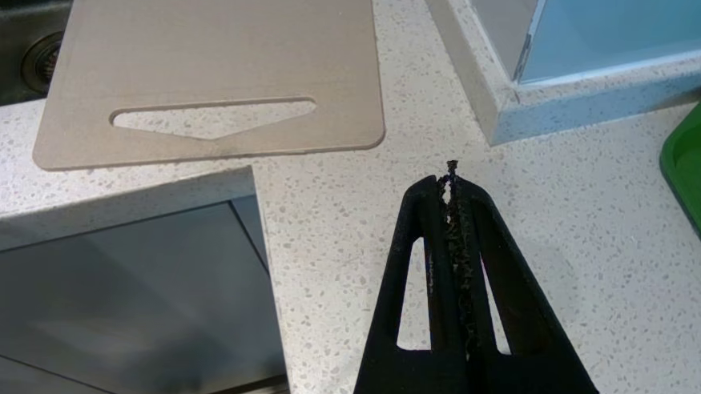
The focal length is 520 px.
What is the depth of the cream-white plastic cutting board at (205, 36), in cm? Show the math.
True size ≈ 24.0 cm
Edges: (61, 47), (372, 25)
Size in pixels = √((372 − 61)² + (47 − 25)²) = 312 px
Depth = focal length × true size / size in pixels = 520 × 24.0 / 312 = 40.0 cm
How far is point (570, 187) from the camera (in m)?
0.353
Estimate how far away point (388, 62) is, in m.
0.398
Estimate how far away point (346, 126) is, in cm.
36.5
